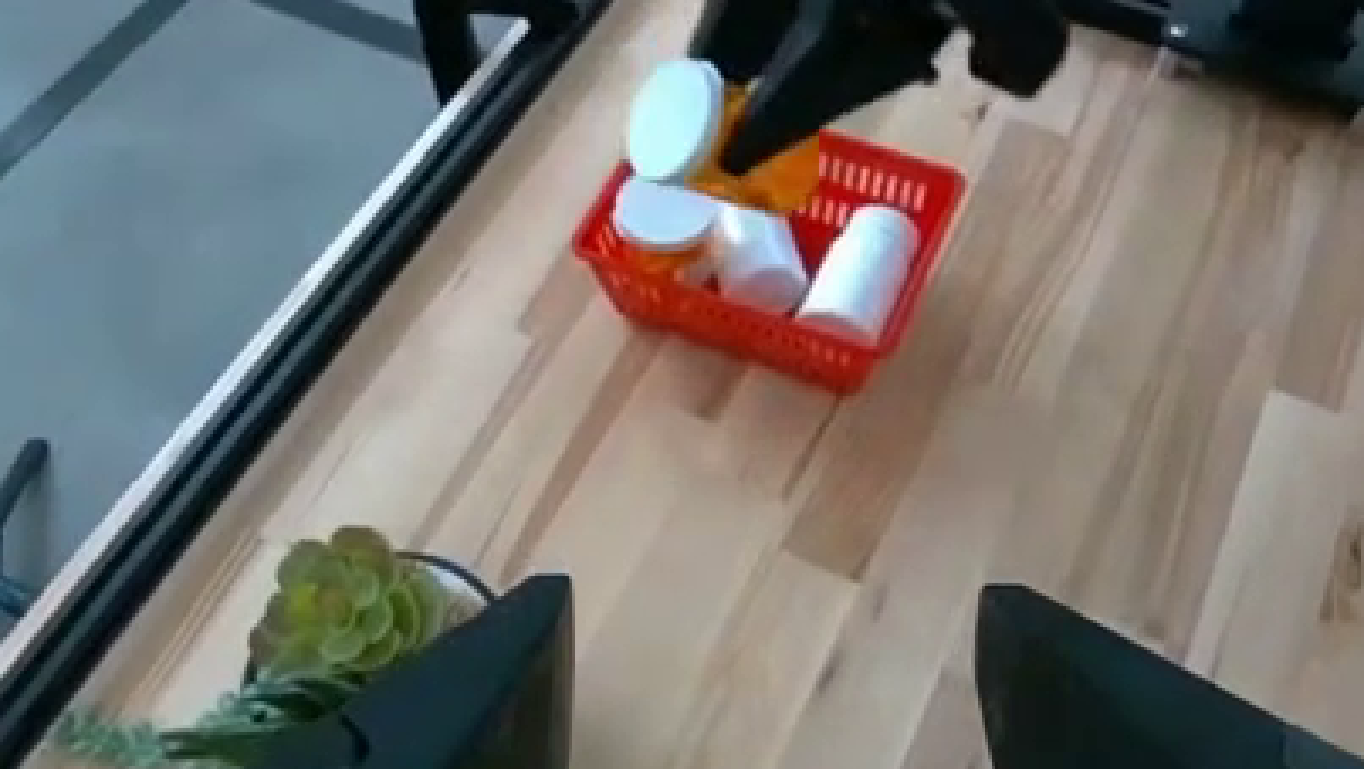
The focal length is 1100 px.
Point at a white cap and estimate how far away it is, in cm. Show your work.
Position in the image: (671, 130)
Endpoints: (663, 176), (686, 60)
Apparent span = √((686 − 663)² + (176 − 60)²) = 118 px
Physical span ≈ 4.3 cm
Distance = focal length × physical span ÷ apparent span = 1100 × 4.3 ÷ 118 = 40.1 cm
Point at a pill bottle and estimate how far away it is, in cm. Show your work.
Position in the image: (665, 218)
Endpoints: (614, 217), (716, 242)
Apparent span = √((716 − 614)² + (242 − 217)²) = 105 px
Physical span ≈ 4.6 cm
Distance = focal length × physical span ÷ apparent span = 1100 × 4.6 ÷ 105 = 48.2 cm
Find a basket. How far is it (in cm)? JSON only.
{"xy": [868, 174], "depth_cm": 51.8}
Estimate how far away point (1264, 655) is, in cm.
44.5
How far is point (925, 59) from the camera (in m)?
0.38
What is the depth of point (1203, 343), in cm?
52.2
